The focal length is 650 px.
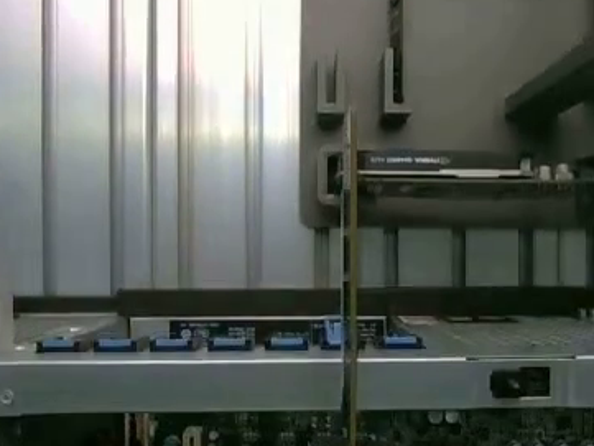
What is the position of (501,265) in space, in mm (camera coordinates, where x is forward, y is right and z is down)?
(375, 119, 25)

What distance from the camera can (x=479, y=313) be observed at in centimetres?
36.2

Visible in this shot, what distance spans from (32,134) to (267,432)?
21.8 centimetres

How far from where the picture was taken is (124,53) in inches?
15.06

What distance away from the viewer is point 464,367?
0.206 metres

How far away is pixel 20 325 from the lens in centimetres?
32.2

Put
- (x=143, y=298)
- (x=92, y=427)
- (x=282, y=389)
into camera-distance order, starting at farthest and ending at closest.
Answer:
(x=143, y=298) > (x=92, y=427) > (x=282, y=389)

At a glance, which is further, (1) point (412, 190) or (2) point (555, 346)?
(1) point (412, 190)

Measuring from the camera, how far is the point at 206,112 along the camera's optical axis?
38.0cm

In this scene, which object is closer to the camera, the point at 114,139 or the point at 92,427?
the point at 92,427

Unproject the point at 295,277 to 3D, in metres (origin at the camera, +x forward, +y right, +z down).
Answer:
(0.372, -0.001, 0.032)

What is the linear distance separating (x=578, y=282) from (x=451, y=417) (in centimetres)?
11.1

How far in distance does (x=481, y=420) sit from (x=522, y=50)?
211 millimetres

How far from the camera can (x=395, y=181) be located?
30.1 centimetres

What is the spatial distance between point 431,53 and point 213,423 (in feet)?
0.793

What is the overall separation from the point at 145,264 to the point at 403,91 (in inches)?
6.97

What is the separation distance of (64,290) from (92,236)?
0.035 meters

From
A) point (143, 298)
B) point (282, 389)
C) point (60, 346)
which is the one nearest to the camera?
point (282, 389)

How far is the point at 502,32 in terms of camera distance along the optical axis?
14.70 inches

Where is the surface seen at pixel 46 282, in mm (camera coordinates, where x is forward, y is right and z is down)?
(374, -145, 35)

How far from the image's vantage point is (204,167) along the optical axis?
1.238 ft

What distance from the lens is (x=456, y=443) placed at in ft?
1.150

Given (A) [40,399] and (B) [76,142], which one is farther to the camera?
(B) [76,142]
